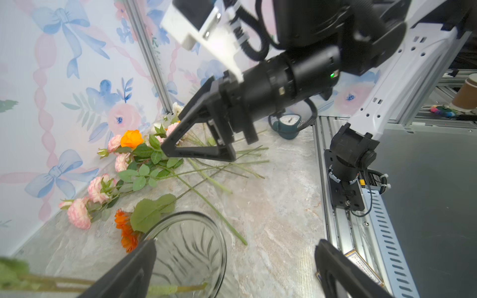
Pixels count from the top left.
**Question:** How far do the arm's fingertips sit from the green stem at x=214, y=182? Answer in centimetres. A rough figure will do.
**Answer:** 40 cm

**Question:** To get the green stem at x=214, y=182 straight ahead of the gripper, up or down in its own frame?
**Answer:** down

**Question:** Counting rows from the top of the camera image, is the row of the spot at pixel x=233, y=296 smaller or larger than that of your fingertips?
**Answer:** larger

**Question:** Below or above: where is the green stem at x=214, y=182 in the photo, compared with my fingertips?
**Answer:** above

